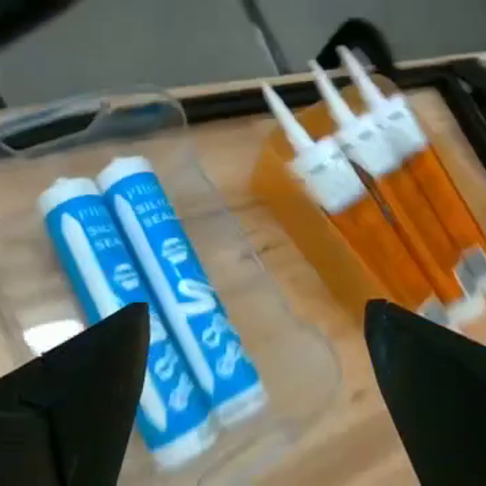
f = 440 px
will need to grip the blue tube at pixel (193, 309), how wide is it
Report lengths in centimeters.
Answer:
approx. 4.0 cm
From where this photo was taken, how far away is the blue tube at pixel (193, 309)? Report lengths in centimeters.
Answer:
approx. 32.2 cm
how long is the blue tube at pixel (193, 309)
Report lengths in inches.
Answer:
approx. 8.9 in
